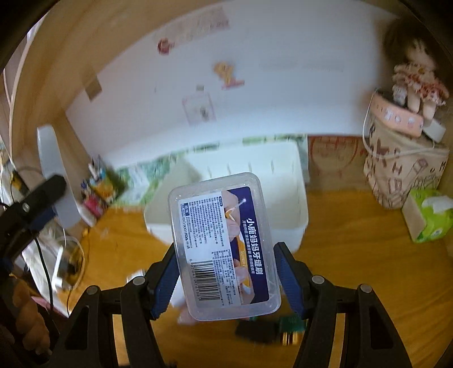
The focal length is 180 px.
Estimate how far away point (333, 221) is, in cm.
29.8
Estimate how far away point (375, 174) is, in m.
0.284
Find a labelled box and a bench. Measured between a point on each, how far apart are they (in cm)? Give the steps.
Labelled box: pixel (224, 246), depth ≈ 9.2 cm
Bench: pixel (354, 255), depth ≈ 23.8 cm
Offset in the image plane ≈ 23.2 cm
Depth offset = 23.8 − 9.2 = 14.6 cm
Straight-line distance = √(offset in the image plane² + depth offset²) = √(23.2² + 14.6²) = 27.4 cm
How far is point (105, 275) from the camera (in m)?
0.349
